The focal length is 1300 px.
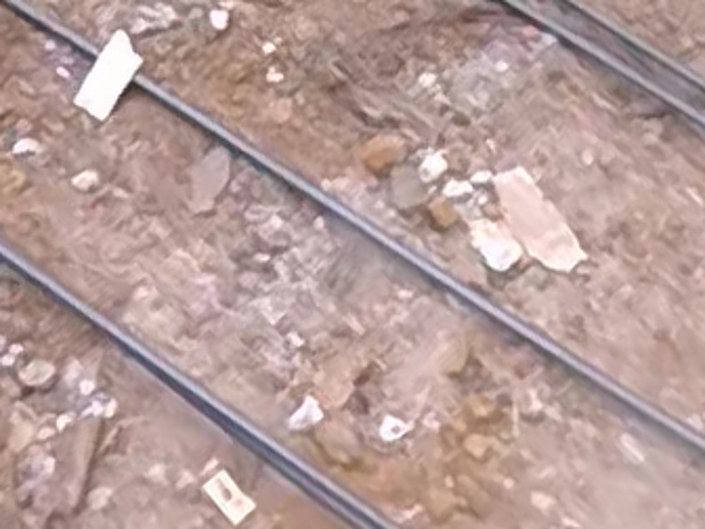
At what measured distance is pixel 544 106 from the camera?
59.0cm

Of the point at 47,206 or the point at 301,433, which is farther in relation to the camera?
the point at 47,206

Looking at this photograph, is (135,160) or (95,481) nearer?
(95,481)

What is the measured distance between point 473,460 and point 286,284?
0.111 m

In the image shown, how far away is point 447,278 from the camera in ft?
1.821

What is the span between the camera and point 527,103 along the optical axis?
0.591 metres

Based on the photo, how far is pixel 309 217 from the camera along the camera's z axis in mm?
573

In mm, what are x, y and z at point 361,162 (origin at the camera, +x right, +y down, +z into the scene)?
(4, -46, 582)

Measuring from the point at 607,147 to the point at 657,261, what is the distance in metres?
0.059

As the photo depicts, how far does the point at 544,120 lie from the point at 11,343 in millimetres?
253

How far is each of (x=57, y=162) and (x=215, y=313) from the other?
10.5 cm

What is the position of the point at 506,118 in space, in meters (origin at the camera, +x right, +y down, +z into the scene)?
(0.071, -0.067, 0.589)

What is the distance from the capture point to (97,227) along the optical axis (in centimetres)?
57.8

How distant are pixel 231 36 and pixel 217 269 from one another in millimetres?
121

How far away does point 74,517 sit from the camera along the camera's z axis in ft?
1.697

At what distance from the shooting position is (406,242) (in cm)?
56.4

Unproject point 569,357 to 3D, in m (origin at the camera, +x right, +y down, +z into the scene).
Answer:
(0.090, 0.039, 0.535)

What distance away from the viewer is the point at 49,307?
0.563 meters

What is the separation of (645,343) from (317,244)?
14.6 cm

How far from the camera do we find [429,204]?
0.571 metres
